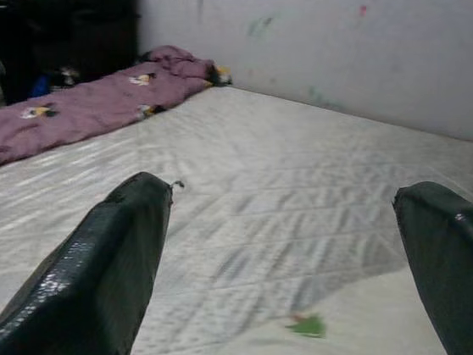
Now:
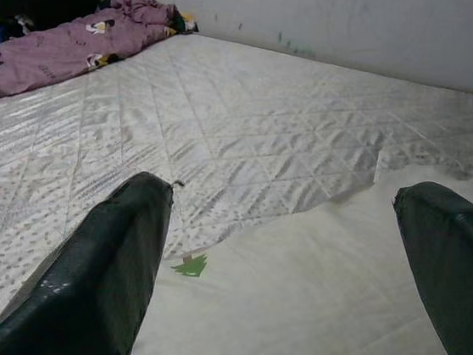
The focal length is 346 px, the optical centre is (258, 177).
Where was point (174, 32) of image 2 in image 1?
[210, 85]
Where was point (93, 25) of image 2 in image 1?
[137, 78]
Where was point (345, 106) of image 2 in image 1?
[384, 159]
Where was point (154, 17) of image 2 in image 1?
[192, 71]
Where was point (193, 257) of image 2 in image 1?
[305, 316]
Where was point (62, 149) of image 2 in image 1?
hidden
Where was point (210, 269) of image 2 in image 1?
[331, 330]
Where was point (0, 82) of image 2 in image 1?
[59, 131]
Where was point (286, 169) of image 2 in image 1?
[344, 222]
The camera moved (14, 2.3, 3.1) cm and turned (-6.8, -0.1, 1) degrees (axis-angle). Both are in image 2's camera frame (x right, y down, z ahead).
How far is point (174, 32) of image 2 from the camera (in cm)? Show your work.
Same point in image 1: (210, 85)
Lens distortion: small
Without the rotation = (210, 85) rotated by (6.8, 0.1, -1) degrees = (207, 40)
Parallax in x = 207 - 174 = 33 px
Pixels from centre = 207 - 258 = -51 px
Depth = (focal length * move right - pixels from centre * move ahead) / parallax = (346 * 14 - (-51) * 3.1) / 33 = (4844 - (-158.1)) / 33 = 5002.1 / 33 = 151.6 cm
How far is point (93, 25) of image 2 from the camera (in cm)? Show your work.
Same point in image 1: (137, 78)
Lens distortion: small
Without the rotation = (137, 78) rotated by (6.8, 0.1, -1) degrees = (130, 34)
Parallax in x = 130 - 93 = 37 px
Pixels from centre = 130 - 258 = -128 px
Depth = (focal length * move right - pixels from centre * move ahead) / parallax = (346 * 14 - (-128) * 3.1) / 37 = (4844 - (-396.8)) / 37 = 5240.8 / 37 = 141.6 cm
